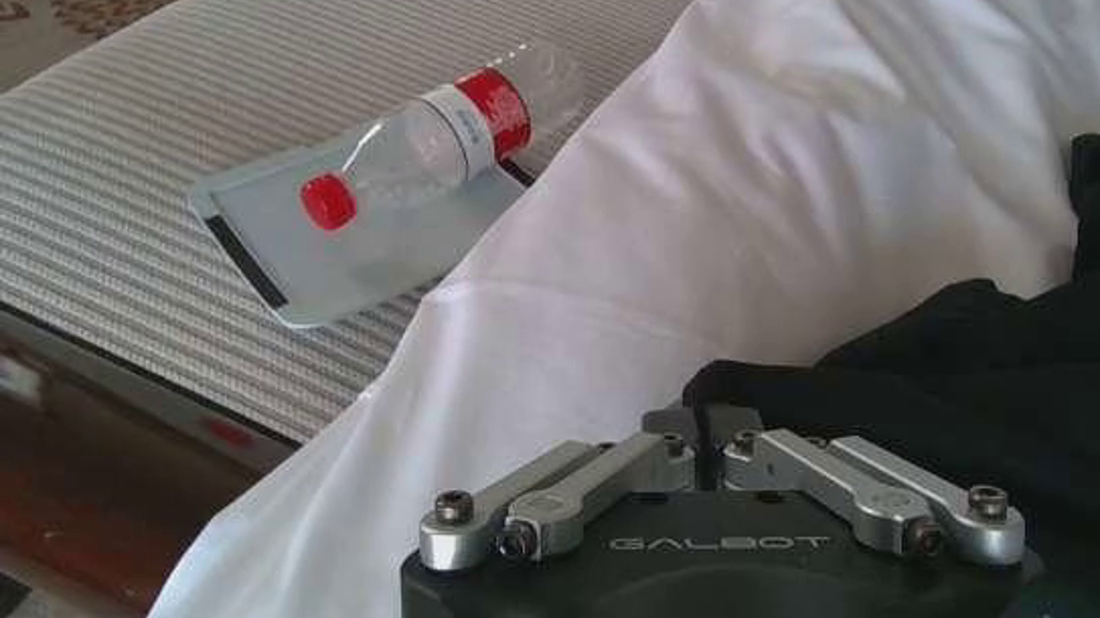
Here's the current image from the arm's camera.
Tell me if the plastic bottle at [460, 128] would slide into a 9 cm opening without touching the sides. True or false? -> true
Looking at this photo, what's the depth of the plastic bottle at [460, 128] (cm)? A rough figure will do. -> 50 cm
